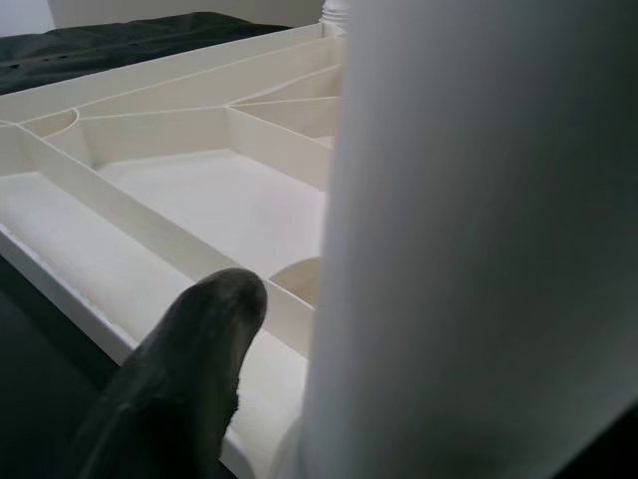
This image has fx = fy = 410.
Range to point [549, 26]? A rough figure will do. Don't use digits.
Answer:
nine centimetres
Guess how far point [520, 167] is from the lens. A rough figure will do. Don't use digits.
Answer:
nine centimetres
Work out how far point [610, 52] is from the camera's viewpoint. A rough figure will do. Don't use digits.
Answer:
eight centimetres
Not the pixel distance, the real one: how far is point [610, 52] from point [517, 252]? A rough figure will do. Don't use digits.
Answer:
five centimetres
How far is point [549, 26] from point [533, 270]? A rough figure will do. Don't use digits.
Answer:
six centimetres
